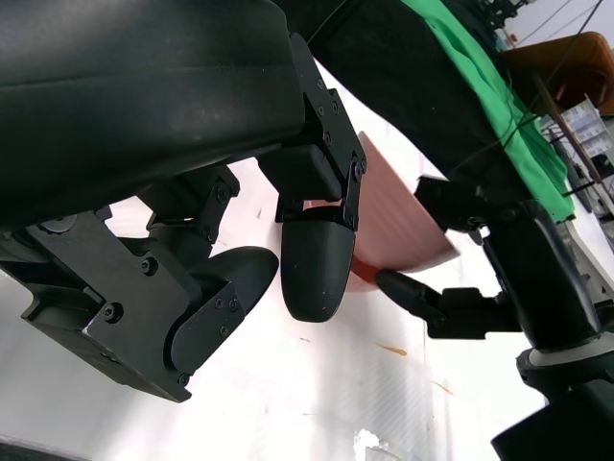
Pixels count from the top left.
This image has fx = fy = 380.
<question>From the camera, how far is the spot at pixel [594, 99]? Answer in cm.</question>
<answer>~91.7 centimeters</answer>
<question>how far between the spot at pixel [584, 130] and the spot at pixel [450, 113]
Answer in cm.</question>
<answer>~34.9 centimeters</answer>
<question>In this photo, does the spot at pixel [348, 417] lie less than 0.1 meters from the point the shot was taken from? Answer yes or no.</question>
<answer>No</answer>
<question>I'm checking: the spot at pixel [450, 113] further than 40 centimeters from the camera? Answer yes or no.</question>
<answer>Yes</answer>
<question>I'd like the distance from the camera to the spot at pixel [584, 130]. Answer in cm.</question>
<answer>~89.4 centimeters</answer>
